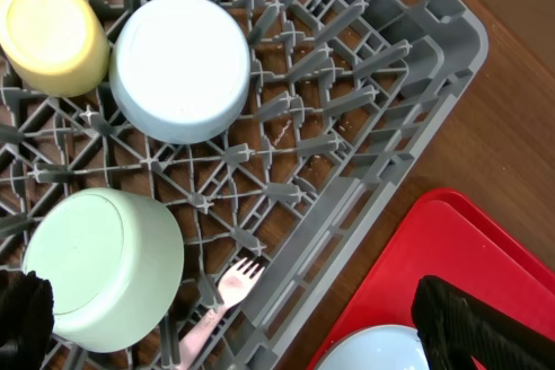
Input: State the distance between the gripper fingertips and the grey rack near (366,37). I need it in inches.
Output: Roughly 14.4 inches
Input: After going 16 inches forward, am I still short of the yellow cup?
Output: No
Input: does the tool need to go right to center on the yellow cup
Output: No
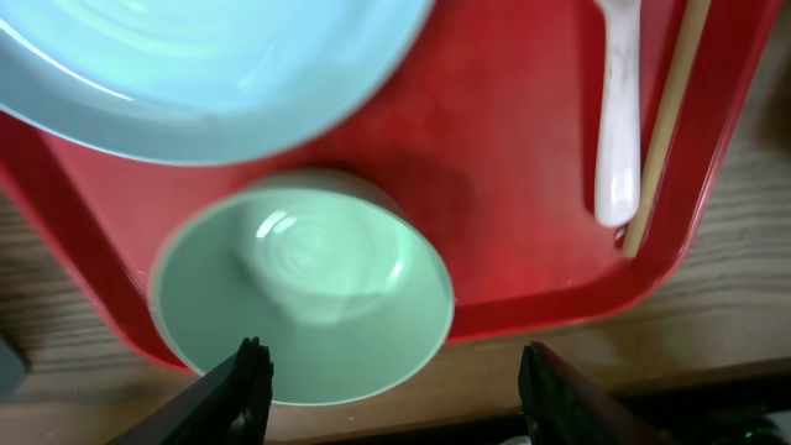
Input: State the distance between the gripper fingertips and the bowl near (300,267). I need it in inches.
Output: Roughly 4.9 inches
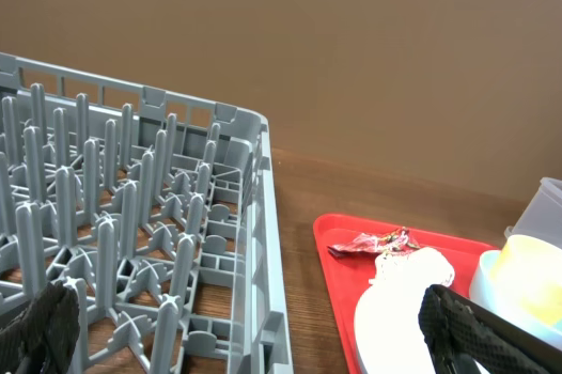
Input: State the distance between the gripper fingertips and the yellow cup. I need it in inches.
Output: Roughly 13.2 inches
